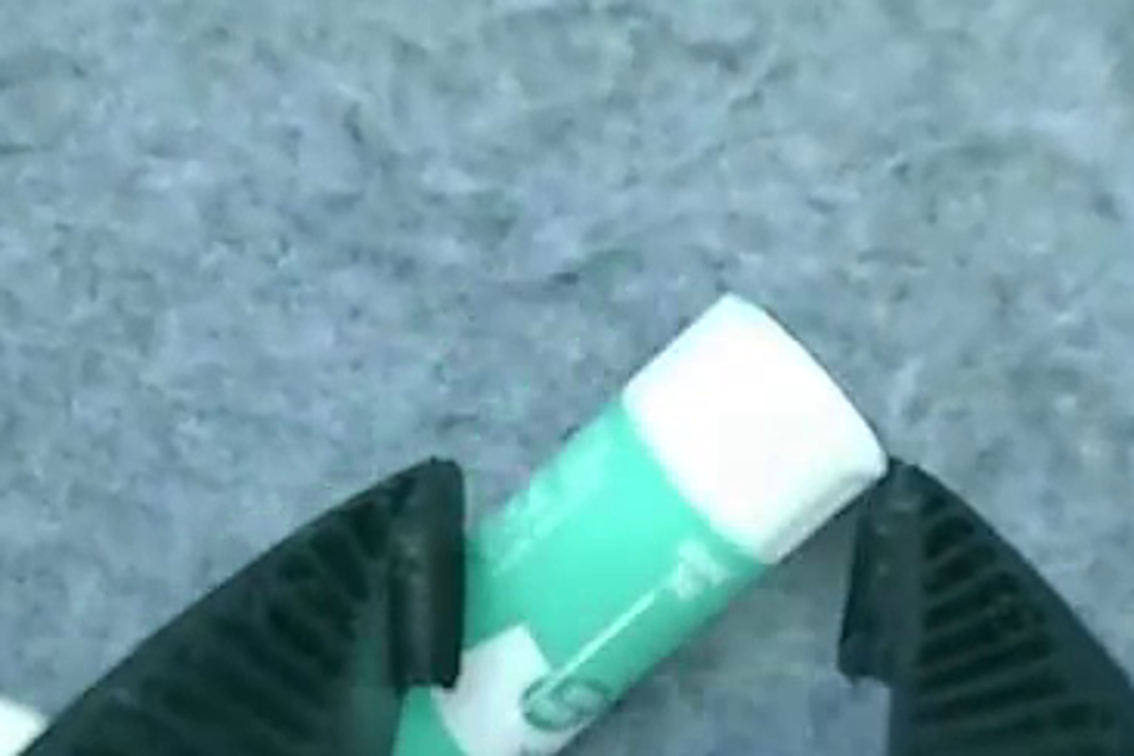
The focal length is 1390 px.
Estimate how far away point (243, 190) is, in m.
0.134
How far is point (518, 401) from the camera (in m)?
0.132
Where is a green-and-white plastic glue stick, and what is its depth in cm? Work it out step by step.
Location: (611, 596)
Edges: (484, 518), (630, 686)
Apparent span = sqrt((630 - 484)**2 + (686 - 518)**2) = 223 px
Real span ~ 2.0 cm
Depth = focal length * real span / apparent span = 1390 * 2.0 / 223 = 12.5 cm
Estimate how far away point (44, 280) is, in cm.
14.0
